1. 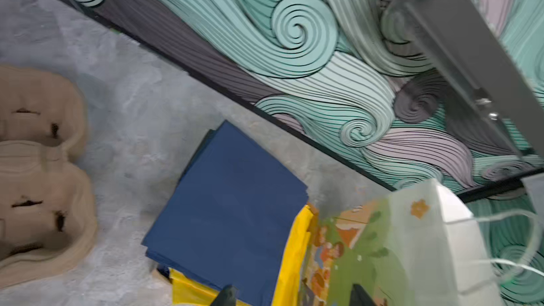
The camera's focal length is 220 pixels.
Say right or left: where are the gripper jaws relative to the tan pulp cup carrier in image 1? right
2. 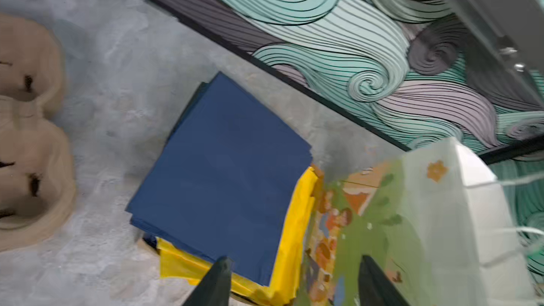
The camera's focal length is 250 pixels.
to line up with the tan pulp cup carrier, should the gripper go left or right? left
